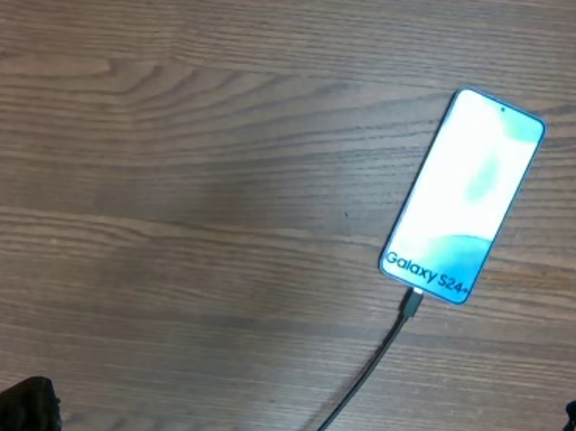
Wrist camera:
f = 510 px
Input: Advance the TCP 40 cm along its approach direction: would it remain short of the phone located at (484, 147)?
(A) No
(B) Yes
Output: A
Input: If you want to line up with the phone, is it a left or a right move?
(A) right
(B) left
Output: A
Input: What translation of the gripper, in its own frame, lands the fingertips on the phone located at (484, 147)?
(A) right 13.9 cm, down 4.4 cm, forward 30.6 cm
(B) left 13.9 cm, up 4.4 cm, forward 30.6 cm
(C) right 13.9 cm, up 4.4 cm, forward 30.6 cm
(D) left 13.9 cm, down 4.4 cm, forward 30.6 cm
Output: A
